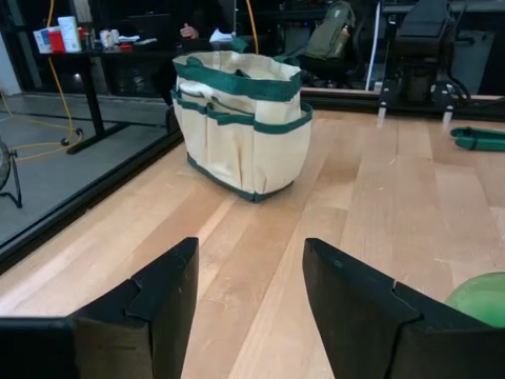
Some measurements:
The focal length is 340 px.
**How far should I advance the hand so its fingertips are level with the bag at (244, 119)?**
Still 26.4 centimetres.

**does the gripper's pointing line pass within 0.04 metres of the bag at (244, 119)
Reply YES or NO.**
YES

